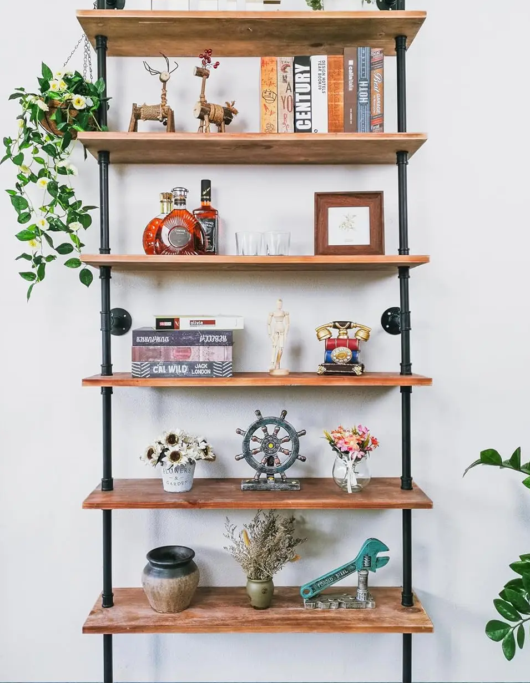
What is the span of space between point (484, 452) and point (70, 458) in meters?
1.27

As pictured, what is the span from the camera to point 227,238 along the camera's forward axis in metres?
1.94

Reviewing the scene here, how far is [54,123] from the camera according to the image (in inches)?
68.6

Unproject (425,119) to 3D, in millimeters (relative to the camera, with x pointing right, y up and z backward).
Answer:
(518, 715, -1953)

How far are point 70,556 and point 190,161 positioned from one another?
132 centimetres

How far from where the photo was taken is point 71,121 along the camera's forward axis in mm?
1736

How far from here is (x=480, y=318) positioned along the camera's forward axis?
1973 mm

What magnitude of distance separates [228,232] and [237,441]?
0.67m

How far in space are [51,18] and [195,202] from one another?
0.75 m

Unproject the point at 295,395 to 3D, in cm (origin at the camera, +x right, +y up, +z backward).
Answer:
(10, -17, -195)

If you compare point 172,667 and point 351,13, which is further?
point 172,667

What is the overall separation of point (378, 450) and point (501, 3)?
1489 mm

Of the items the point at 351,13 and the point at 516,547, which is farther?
the point at 516,547

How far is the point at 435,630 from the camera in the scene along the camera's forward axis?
198 centimetres

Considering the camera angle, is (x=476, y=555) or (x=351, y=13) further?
(x=476, y=555)

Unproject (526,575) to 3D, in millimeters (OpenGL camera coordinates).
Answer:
(676, -604, -1592)

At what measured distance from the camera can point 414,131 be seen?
1956mm

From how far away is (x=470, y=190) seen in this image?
6.43 feet

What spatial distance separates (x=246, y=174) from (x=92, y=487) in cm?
113

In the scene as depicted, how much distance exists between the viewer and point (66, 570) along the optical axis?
196 centimetres

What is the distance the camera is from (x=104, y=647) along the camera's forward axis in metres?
1.81
